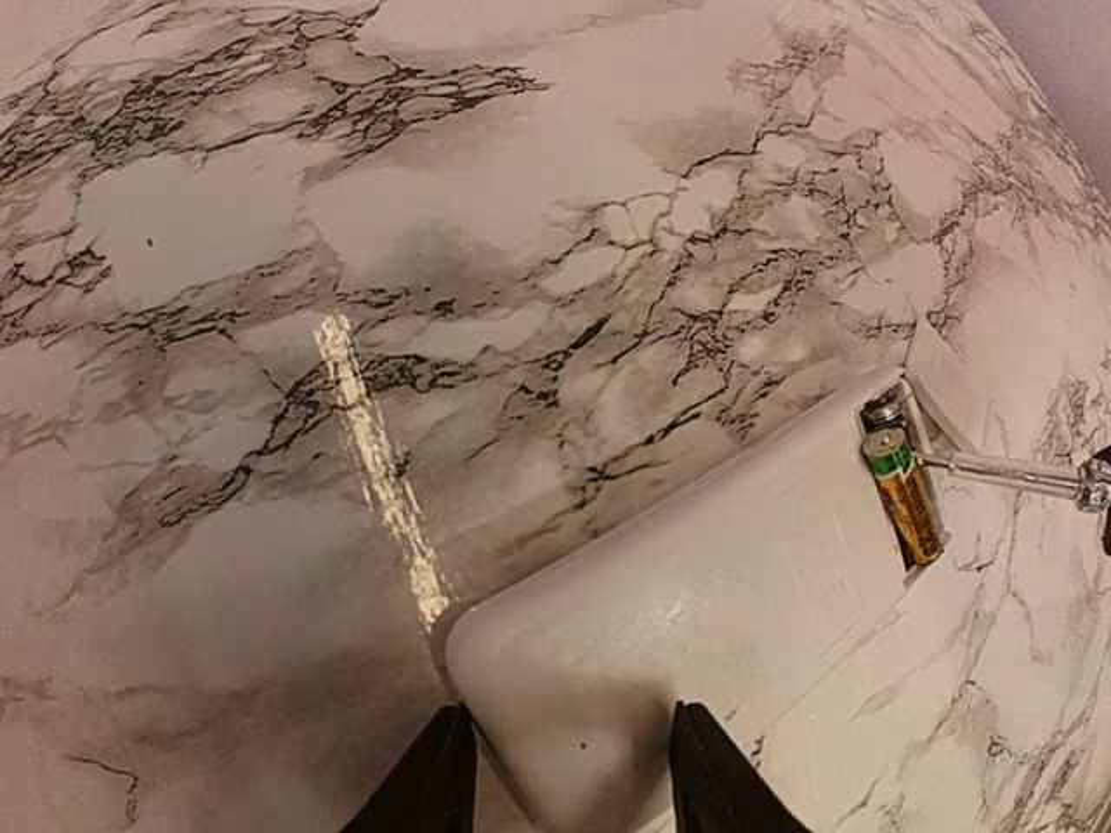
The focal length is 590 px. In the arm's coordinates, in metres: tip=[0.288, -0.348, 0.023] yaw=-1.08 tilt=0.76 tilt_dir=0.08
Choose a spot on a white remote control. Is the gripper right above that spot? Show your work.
White remote control: at (695, 608)
Going straight down, the gripper lands at: (572, 733)
Gap right in the picture ≈ 0.022 m
Gap up in the picture ≈ 0.021 m
Picture right, in the arm's axes = (cos(yaw), sin(yaw)) = (cos(-1.08), sin(-1.08)) = (0.471, -0.882)
Picture up, in the arm's axes = (-sin(yaw), cos(yaw)) = (0.882, 0.471)
Move = gap right × picture right + gap up × picture up = 0.022 × (0.471, -0.882) + 0.021 × (0.882, 0.471) = (0.029, -0.010) m
Goal = tip + move = (0.288, -0.348) + (0.029, -0.010) = (0.317, -0.358) m
Distance to move = √(0.029² + (-0.010)²) = 0.031 m
Lined up (within 0.02 m)? 0.031 ≥ 0.02, so no
